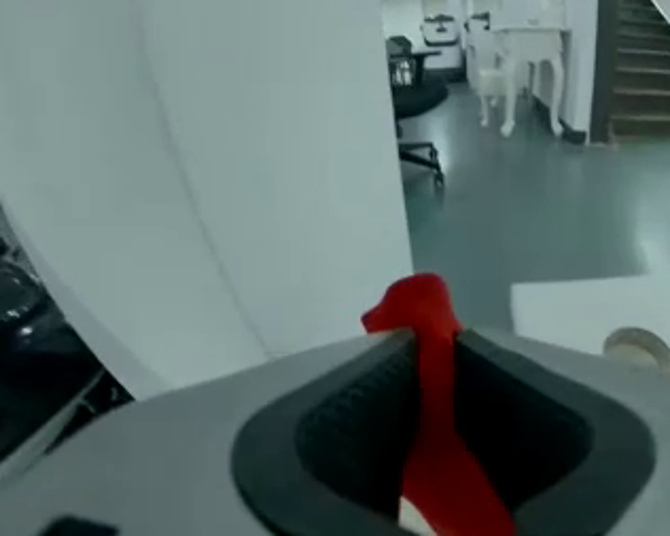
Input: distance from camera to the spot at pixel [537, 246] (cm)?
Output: I'd say 104.7 cm.
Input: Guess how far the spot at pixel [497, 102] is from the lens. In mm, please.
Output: 2046 mm.
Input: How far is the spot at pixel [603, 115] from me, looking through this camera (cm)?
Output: It's about 136.3 cm away.
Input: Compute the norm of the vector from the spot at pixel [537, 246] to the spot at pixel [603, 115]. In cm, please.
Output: My estimate is 126.3 cm.
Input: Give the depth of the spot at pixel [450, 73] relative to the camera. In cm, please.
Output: It's 404.0 cm away.
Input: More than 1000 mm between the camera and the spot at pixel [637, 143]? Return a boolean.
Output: true
